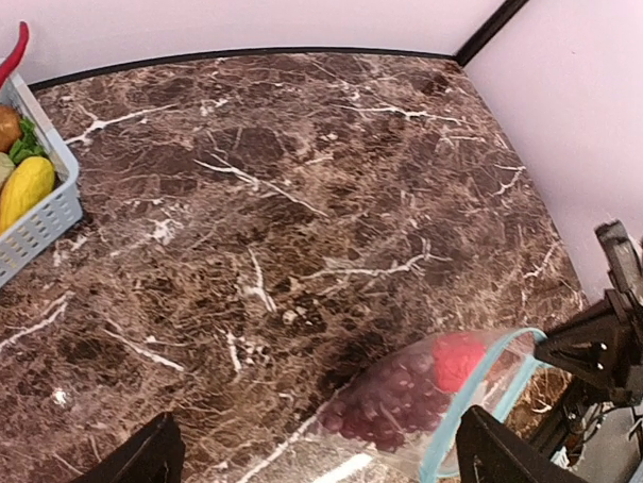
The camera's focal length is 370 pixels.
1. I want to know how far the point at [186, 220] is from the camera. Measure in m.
0.369 m
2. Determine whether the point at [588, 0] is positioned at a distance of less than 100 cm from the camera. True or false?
True
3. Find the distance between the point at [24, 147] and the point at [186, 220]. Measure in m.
0.199 m
